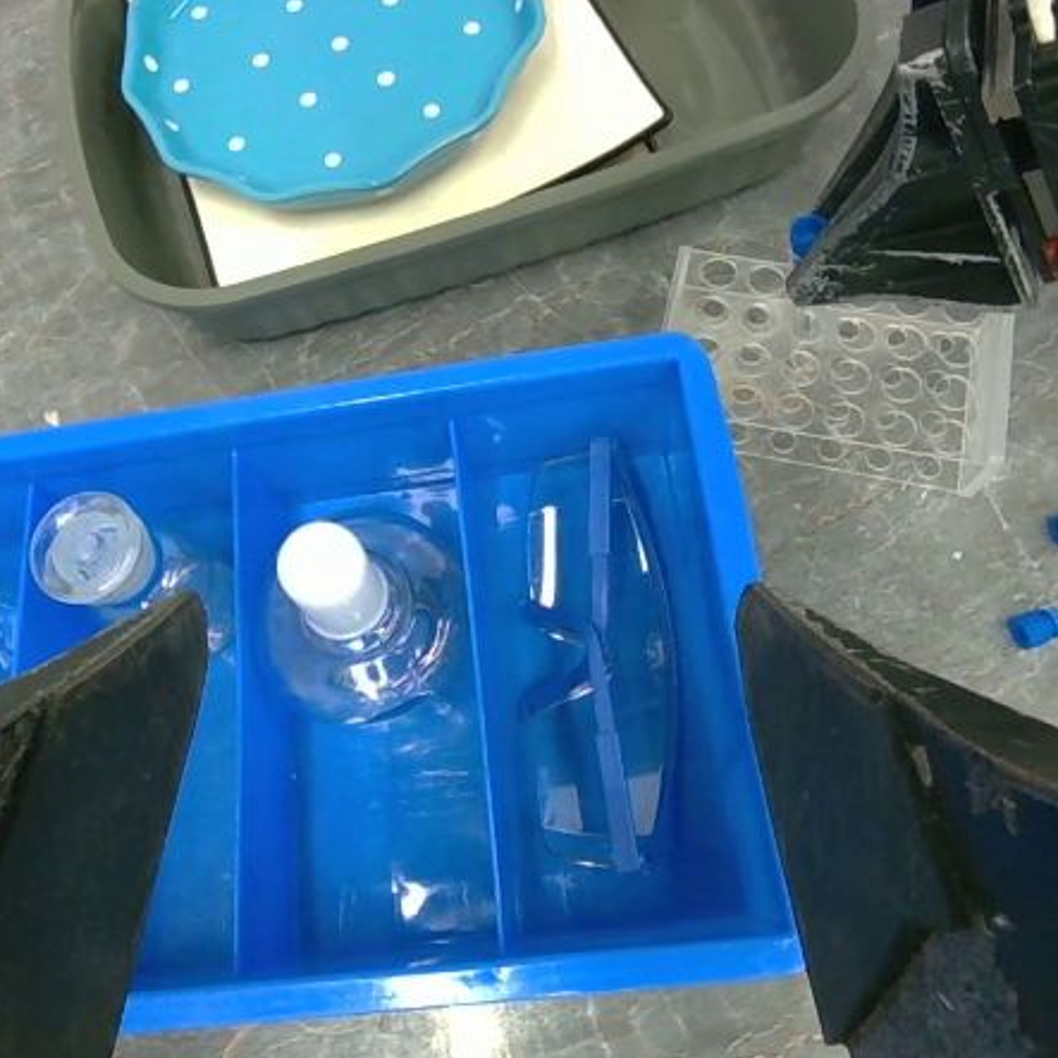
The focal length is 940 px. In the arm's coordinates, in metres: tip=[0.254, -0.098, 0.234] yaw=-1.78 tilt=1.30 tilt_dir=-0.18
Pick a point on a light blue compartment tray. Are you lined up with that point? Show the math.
Light blue compartment tray: at (354, 870)
Spot straight below the gripper: (549, 782)
Gap right in the image ≈ -0.074 m
Gap up in the image ≈ -0.029 m
Image right, in the arm's axes = (cos(yaw), sin(yaw)) = (cos(-1.78), sin(-1.78)) = (-0.208, -0.978)
Image up, in the arm's axes = (-sin(yaw), cos(yaw)) = (0.978, -0.208)
Move = gap right · image right + gap up · image up = -0.074 · (-0.208, -0.978) + (-0.029) · (0.978, -0.208) = (-0.013, 0.078) m
New position = tip + move = (0.254, -0.098) + (-0.013, 0.078) = (0.241, -0.020) m
Distance to move = √((-0.013)² + 0.078²) = 0.079 m
Lined up (within 0.02 m)? 0.079 ≥ 0.02, so no
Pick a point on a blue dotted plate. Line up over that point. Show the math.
Blue dotted plate: at (311, 63)
Spot straight below the gripper: (549, 782)
Gap right in the image ≈ -0.096 m
Gap up in the image ≈ 0.315 m
Image right, in the arm's axes = (cos(yaw), sin(yaw)) = (cos(-1.78), sin(-1.78)) = (-0.208, -0.978)
Image up, in the arm's axes = (-sin(yaw), cos(yaw)) = (0.978, -0.208)
Move = gap right · image right + gap up · image up = -0.096 · (-0.208, -0.978) + 0.315 · (0.978, -0.208) = (0.328, 0.028) m
New position = tip + move = (0.254, -0.098) + (0.328, 0.028) = (0.582, -0.070) m
Distance to move = √(0.328² + 0.028²) = 0.329 m
Lined up before the move (within 0.02 m)? 0.329 ≥ 0.02, so no
